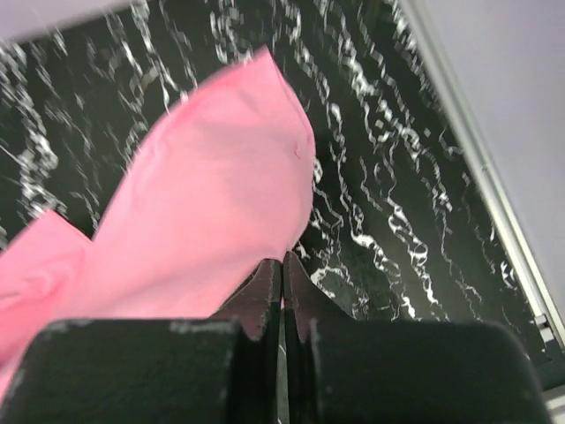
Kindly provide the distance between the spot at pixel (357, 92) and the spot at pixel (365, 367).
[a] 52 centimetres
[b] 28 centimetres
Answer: a
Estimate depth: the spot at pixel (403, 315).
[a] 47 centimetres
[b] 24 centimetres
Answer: a
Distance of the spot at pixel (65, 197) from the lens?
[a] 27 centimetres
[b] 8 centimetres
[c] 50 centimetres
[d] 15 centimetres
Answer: c
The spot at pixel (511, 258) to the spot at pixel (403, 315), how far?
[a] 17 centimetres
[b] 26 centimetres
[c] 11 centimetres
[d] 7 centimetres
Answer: a
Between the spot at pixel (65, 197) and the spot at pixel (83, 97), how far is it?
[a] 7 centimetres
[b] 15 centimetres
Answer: b
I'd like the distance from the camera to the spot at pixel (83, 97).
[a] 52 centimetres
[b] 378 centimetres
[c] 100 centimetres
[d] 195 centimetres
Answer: a
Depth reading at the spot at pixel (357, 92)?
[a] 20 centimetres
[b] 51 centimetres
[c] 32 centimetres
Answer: b
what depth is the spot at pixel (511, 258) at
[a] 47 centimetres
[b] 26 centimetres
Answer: a
